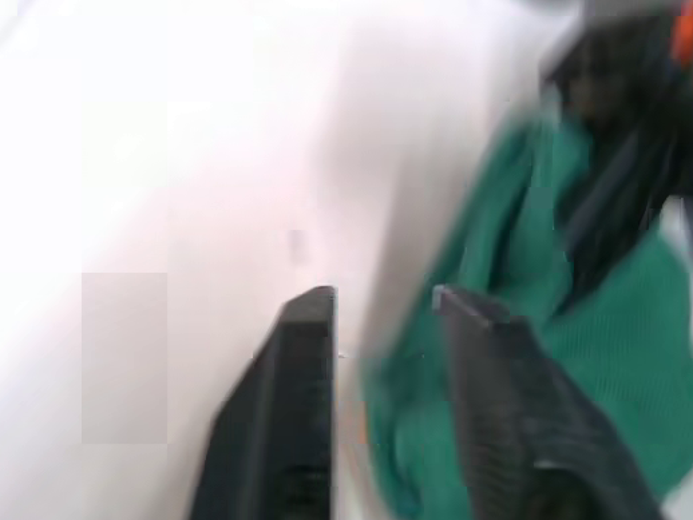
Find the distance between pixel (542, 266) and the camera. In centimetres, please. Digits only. 14.9
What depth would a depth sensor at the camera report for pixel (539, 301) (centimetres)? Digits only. 14.9
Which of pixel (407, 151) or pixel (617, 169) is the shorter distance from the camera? pixel (617, 169)
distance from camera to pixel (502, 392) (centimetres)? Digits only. 6.7
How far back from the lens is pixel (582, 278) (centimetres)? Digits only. 14.9
